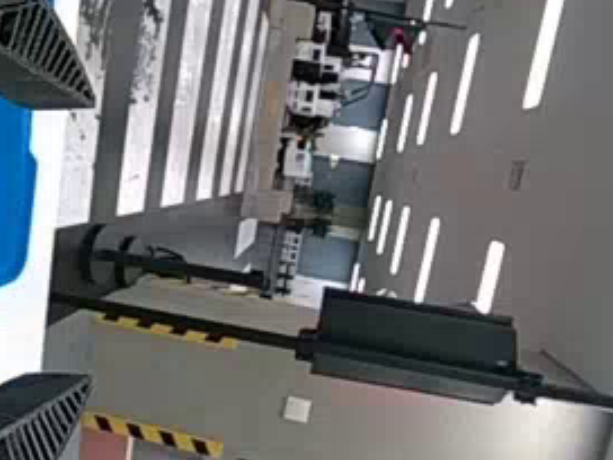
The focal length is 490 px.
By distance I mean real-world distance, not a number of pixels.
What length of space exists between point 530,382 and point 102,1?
2265 mm

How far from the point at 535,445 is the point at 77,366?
236.4 centimetres

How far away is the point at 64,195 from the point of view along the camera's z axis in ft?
6.706

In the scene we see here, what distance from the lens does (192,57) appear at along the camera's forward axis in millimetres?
3449

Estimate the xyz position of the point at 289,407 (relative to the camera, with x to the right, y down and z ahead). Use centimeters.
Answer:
(-9.1, 93.1, 253.9)

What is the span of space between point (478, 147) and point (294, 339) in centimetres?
451.9

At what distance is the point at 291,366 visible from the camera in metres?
2.527

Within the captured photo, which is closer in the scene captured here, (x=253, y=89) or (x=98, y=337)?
(x=98, y=337)

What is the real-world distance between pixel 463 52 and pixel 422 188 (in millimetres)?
2114

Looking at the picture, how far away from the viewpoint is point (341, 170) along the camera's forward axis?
475.63 inches

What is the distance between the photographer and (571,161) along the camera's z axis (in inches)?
136.45

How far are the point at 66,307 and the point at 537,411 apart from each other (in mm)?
2370

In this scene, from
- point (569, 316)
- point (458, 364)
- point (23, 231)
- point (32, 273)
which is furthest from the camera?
point (569, 316)

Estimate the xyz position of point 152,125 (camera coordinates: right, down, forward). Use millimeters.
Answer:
(-944, -640, 2926)

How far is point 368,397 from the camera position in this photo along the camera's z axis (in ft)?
8.295

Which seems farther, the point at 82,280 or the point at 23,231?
the point at 82,280

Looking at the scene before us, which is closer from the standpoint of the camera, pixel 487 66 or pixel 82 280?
pixel 82 280

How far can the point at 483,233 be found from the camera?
485.9 centimetres

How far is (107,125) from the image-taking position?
2330 mm

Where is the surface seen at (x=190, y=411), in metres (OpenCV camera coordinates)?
(-0.625, 0.977, 2.555)

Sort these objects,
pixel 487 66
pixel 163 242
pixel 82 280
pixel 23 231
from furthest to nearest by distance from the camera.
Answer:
1. pixel 487 66
2. pixel 163 242
3. pixel 82 280
4. pixel 23 231

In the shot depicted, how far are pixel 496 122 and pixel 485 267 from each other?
156.0 centimetres

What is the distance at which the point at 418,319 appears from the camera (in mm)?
1805
